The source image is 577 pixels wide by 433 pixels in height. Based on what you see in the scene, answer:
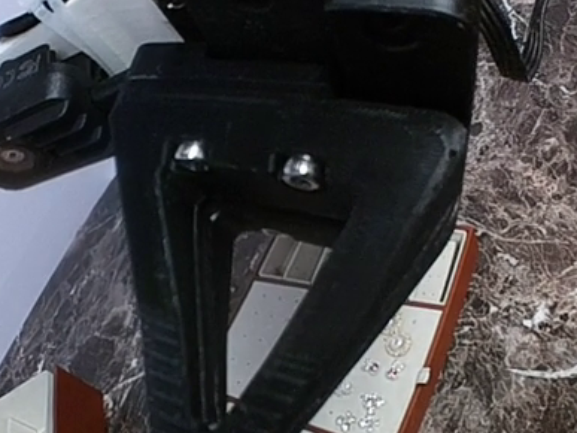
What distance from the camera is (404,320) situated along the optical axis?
0.297m

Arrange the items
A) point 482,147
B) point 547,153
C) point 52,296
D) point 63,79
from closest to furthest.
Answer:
point 63,79
point 547,153
point 482,147
point 52,296

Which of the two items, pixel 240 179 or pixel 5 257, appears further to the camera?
pixel 5 257

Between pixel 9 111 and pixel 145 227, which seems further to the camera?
pixel 9 111

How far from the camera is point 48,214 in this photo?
2.012 feet

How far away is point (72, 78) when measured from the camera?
118 millimetres

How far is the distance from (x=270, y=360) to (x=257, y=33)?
5.3 centimetres

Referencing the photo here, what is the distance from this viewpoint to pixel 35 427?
399 mm

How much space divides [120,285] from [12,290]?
18.8 centimetres

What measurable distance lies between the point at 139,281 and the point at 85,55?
6.7 cm

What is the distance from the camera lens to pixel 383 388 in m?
0.275

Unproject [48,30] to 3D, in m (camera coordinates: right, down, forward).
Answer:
(-0.061, -0.050, 0.117)

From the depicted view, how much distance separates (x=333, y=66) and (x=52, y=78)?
0.241ft

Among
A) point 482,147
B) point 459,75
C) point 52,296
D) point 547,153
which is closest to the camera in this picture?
point 459,75

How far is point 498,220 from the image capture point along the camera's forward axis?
337 mm

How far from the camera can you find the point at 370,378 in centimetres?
28.4

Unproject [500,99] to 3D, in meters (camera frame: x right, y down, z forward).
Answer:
(0.182, -0.100, 0.407)

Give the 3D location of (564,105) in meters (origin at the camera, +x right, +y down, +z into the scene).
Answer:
(0.224, -0.091, 0.369)

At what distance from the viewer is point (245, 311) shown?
36.4 cm

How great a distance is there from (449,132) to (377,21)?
21 millimetres

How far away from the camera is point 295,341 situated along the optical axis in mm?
81

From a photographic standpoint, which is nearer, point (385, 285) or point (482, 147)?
point (385, 285)

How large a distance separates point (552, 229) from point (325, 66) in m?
0.286
